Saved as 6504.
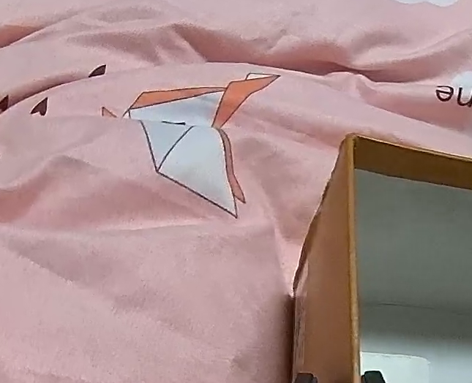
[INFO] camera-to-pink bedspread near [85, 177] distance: 0.27 meters
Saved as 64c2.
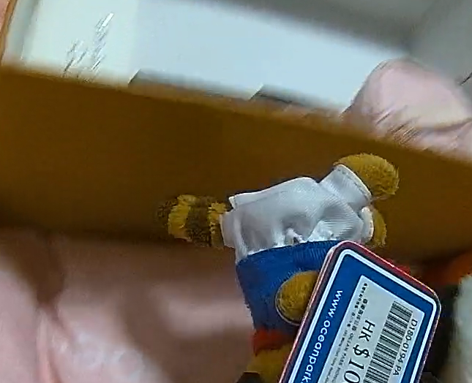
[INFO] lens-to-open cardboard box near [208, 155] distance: 0.21 meters
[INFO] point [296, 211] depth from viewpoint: 0.15 meters
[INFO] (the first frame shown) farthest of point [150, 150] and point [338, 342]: point [150, 150]
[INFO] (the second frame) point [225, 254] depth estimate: 0.28 meters
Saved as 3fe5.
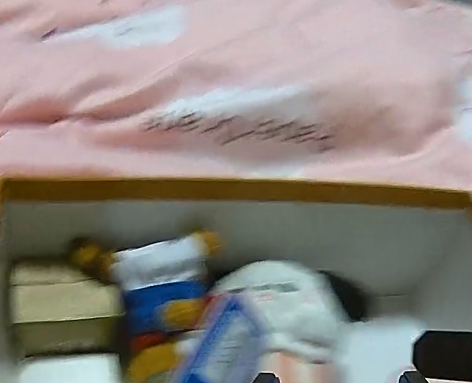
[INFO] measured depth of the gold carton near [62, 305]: 0.28 meters
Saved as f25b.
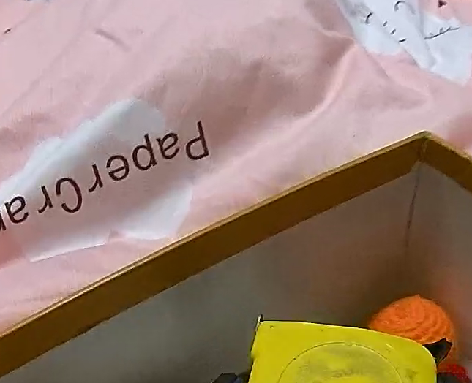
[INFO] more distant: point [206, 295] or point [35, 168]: point [35, 168]
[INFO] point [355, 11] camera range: 0.48 meters
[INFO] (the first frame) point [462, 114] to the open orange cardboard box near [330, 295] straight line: 0.28 meters
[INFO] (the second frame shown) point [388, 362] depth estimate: 0.12 meters
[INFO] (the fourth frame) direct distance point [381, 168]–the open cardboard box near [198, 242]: 0.08 meters
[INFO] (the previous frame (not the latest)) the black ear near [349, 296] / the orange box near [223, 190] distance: 0.10 meters
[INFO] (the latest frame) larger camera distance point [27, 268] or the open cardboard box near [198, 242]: point [27, 268]
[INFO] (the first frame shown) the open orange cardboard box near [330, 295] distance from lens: 0.17 meters
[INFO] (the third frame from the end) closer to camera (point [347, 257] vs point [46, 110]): point [347, 257]
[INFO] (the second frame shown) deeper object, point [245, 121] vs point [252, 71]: point [252, 71]
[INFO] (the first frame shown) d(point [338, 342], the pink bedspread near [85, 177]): 0.17 meters
